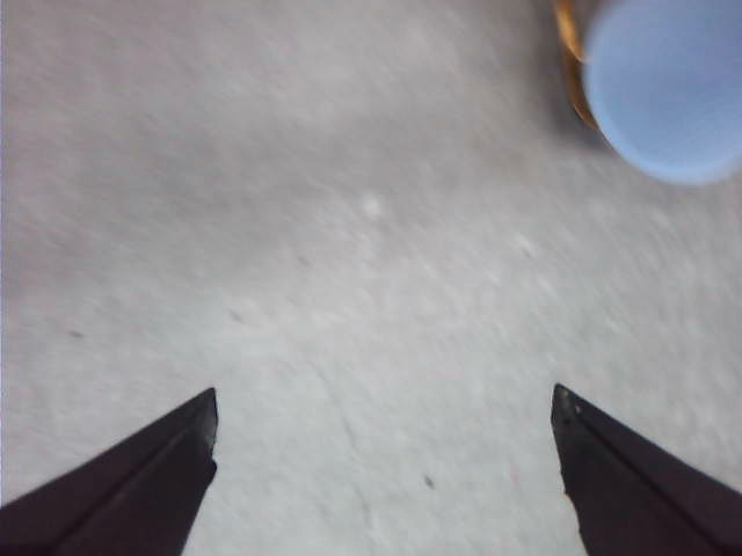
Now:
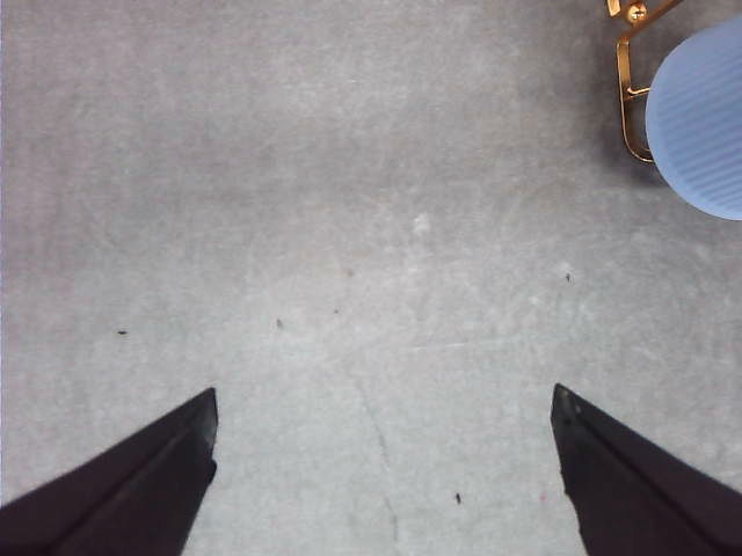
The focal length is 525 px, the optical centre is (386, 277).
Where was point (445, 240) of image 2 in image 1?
[399, 222]
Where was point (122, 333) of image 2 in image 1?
[77, 336]
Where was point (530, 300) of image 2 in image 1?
[490, 279]
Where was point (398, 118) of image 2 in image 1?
[342, 100]
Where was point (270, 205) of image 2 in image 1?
[217, 197]
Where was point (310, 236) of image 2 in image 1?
[260, 227]
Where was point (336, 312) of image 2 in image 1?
[292, 301]
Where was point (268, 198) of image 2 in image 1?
[214, 190]
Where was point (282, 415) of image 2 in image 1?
[244, 409]
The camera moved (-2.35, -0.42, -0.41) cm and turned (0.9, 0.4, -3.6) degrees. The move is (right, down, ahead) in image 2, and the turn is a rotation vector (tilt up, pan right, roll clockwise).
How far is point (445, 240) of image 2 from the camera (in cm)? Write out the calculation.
Same point in image 1: (399, 222)
Lens distortion: small
With the camera's turn undone = (399, 222) rotated by (-0.9, -0.4, 3.6) degrees = (398, 231)
Shift in x = 398 − 445 = -47 px
Pixels from centre = 398 − 386 = 12 px
Depth = (focal length × move right − pixels from centre × move ahead) ÷ shift = (525 × (-2.35) − 12 × (-0.41)) ÷ (-47) = (-1233.75 − (-4.92)) ÷ (-47) = -1228.83 ÷ (-47) = 26.1 cm
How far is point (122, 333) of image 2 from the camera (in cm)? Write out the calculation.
Same point in image 1: (77, 336)
Lens distortion: small
With the camera's turn undone = (77, 336) rotated by (-0.9, -0.4, 3.6) degrees = (68, 325)
Shift in x = 68 − 122 = -54 px
Pixels from centre = 68 − 386 = -318 px
Depth = (focal length × move right − pixels from centre × move ahead) ÷ shift = (525 × (-2.35) − (-318) × (-0.41)) ÷ (-54) = (-1233.75 − 130.38) ÷ (-54) = -1364.13 ÷ (-54) = 25.3 cm
